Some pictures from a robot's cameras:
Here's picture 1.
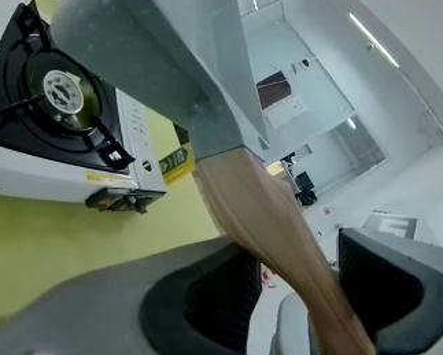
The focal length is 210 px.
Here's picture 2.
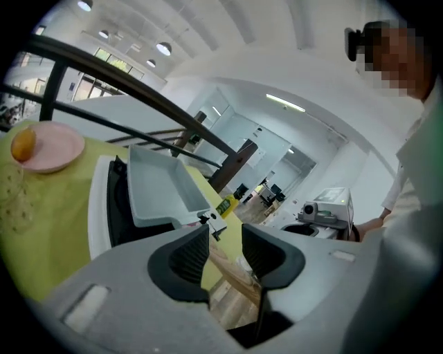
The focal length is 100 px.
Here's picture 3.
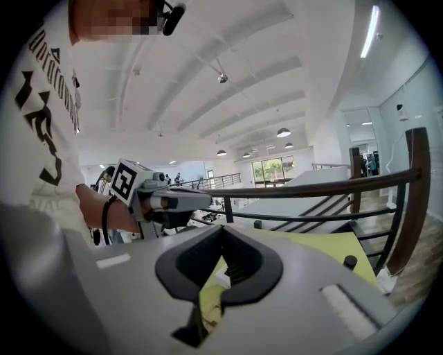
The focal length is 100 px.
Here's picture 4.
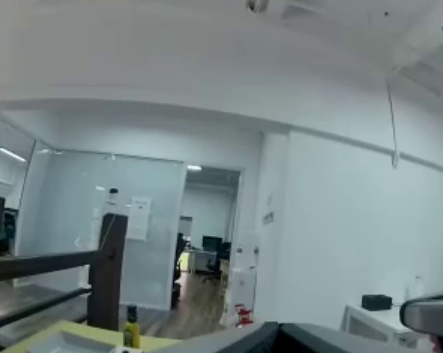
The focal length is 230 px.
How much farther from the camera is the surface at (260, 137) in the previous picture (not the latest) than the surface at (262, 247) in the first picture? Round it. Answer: 6.1m
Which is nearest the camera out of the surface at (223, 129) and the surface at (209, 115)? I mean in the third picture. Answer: The surface at (209, 115)
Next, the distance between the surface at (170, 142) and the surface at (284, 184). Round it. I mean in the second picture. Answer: 5.5m
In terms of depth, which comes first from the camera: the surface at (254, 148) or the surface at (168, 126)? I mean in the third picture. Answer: The surface at (168, 126)
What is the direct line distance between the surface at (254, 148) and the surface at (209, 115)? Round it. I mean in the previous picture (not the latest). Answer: 3.8m
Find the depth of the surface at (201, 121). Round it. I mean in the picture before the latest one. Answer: 4.2m
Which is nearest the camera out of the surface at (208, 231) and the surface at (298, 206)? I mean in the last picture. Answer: The surface at (298, 206)
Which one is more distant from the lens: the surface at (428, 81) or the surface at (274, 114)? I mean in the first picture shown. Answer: The surface at (274, 114)
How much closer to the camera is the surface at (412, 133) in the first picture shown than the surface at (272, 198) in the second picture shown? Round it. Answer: 2.7m
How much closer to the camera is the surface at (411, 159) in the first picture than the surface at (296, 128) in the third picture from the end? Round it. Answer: 0.4m
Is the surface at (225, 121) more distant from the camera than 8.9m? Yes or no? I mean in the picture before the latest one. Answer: No
